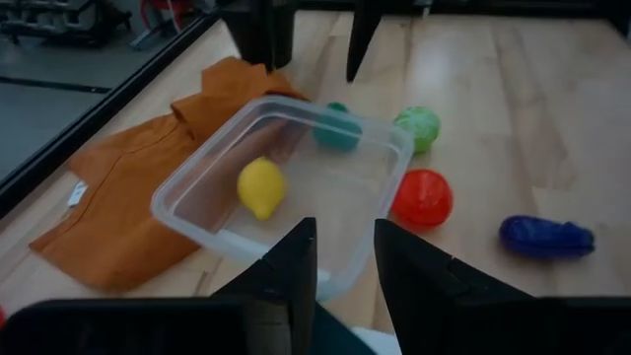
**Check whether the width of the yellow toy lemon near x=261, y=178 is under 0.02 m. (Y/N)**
N.

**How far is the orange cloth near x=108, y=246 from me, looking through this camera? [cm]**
Roughly 28.9 cm.

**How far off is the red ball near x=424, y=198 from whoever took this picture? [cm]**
Roughly 26.8 cm.

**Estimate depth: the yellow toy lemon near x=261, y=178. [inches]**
Roughly 11.6 in.

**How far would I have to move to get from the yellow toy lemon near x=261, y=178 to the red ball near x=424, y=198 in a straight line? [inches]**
Just about 5.7 in.

